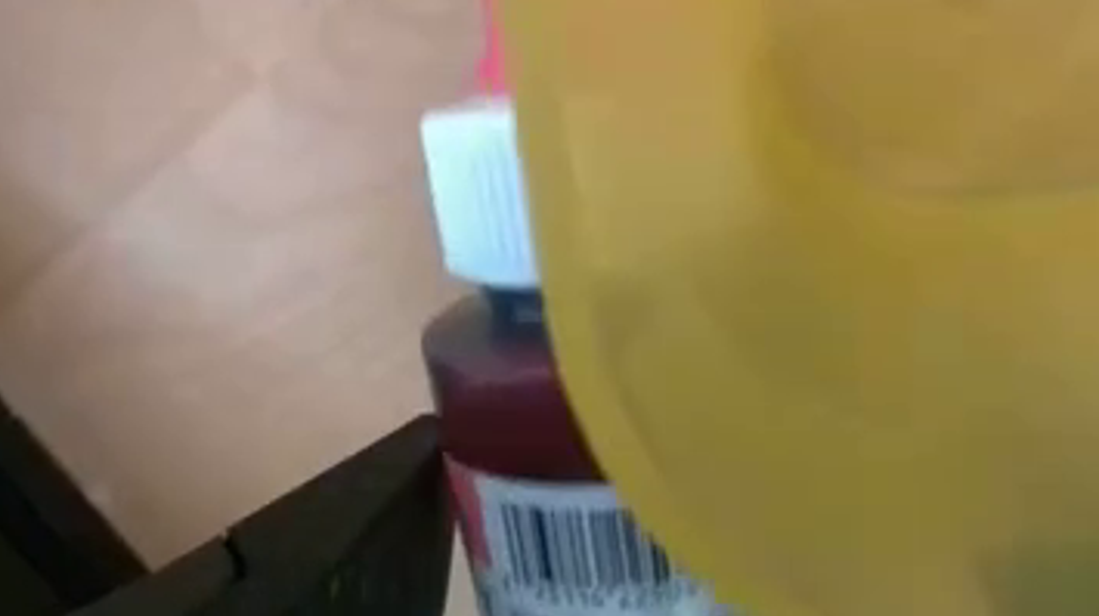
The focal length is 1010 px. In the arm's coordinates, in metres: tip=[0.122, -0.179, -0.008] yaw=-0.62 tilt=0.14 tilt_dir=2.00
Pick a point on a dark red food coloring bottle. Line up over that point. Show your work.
Dark red food coloring bottle: at (583, 549)
Going straight down, the gripper lands at: (669, 455)
Error right in the picture ≈ -0.006 m
Error up in the picture ≈ 0.005 m (measured parallel to the ground, though from here the point appears below the landing spot)
Picture right, in the arm's axes = (cos(yaw), sin(yaw)) = (cos(-0.62), sin(-0.62)) = (0.814, -0.581)
Picture up, in the arm's axes = (-sin(yaw), cos(yaw)) = (0.581, 0.814)
Move = error right × picture right + error up × picture up = -0.006 × (0.814, -0.581) + 0.005 × (0.581, 0.814) = (-0.002, 0.008) m
New position = tip + move = (0.122, -0.179) + (-0.002, 0.008) = (0.120, -0.171) m
Distance to move = √((-0.002)² + 0.008²) = 0.008 m
Lined up to begin with (within 0.02 m)? 0.008 < 0.02, so yes
